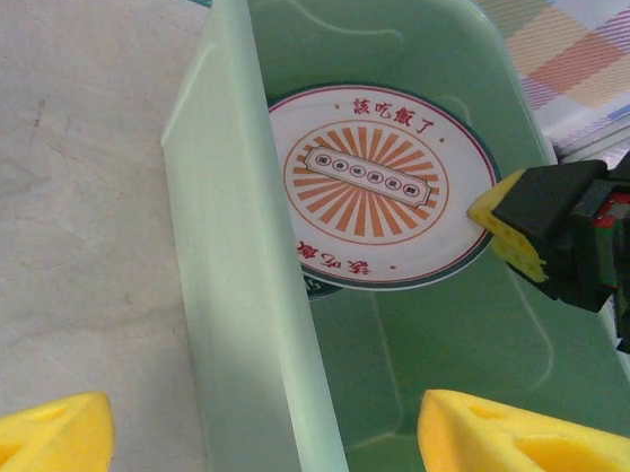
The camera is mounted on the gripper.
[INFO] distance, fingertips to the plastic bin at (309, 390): 3 inches.
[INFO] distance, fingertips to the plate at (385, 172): 10 inches.
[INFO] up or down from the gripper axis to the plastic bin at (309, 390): Down.
